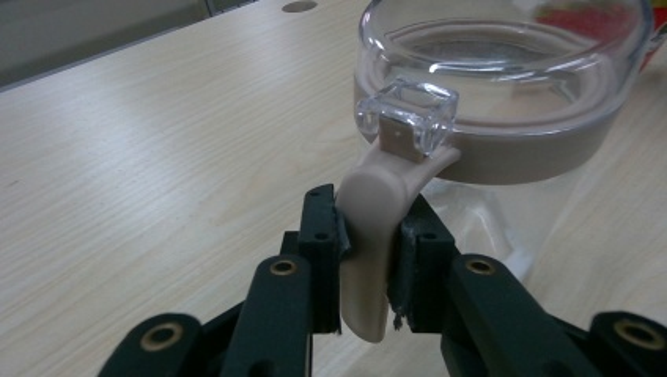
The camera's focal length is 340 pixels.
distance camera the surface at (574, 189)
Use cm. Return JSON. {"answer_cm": 18.5}
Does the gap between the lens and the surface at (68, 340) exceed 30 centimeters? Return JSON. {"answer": false}
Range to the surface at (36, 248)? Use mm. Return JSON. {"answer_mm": 203}
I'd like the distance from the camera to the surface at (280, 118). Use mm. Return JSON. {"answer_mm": 279}
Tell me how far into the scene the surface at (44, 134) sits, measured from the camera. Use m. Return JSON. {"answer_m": 0.312}
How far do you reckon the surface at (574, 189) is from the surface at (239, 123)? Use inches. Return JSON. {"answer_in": 9.3}
